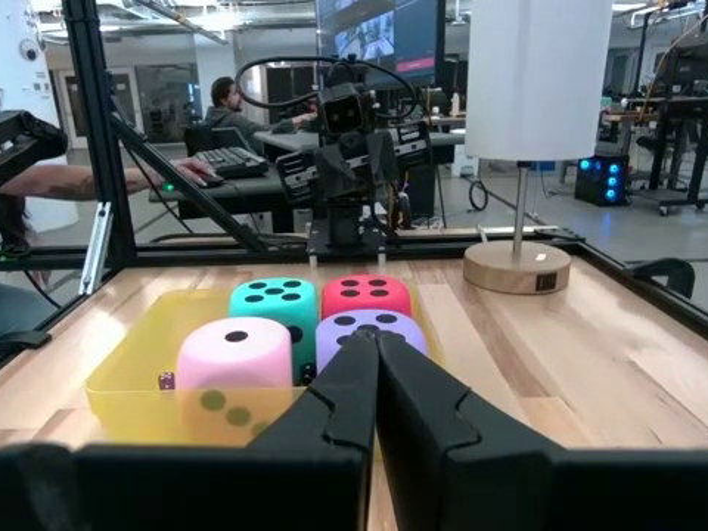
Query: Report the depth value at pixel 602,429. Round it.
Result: 38cm.
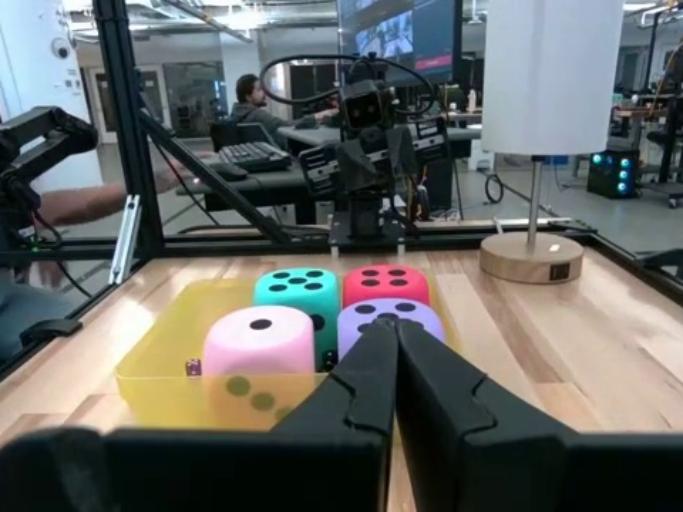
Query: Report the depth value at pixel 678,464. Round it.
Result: 3cm.
